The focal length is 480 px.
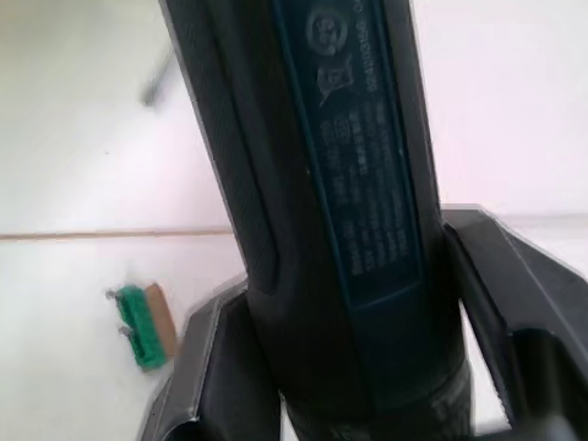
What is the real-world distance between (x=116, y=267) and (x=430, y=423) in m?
0.194

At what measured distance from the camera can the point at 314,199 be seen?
0.201ft

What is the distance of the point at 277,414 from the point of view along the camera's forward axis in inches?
3.08

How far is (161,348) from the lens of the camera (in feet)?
0.724

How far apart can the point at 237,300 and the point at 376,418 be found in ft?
0.097

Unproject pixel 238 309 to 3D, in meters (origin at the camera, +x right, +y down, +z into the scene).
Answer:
(-0.009, 0.014, 0.076)

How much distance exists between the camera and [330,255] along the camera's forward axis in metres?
0.064

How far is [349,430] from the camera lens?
7.6 centimetres

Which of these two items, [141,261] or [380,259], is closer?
[380,259]

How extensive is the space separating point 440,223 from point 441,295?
1.1 cm

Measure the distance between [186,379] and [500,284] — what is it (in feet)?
0.143

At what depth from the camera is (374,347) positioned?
0.230 feet

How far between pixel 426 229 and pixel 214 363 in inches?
1.39

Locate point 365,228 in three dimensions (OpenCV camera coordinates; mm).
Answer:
(10, 1, 63)

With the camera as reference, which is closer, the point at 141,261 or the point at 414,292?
the point at 414,292

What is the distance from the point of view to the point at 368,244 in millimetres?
64

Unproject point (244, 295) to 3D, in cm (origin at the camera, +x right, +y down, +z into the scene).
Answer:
(-0.8, 1.2, 7.9)

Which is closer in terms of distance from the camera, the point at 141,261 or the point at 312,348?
the point at 312,348

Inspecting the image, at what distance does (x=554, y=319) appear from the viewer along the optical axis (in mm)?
57

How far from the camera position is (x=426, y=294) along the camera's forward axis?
7.1 cm

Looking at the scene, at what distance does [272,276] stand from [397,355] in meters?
0.023
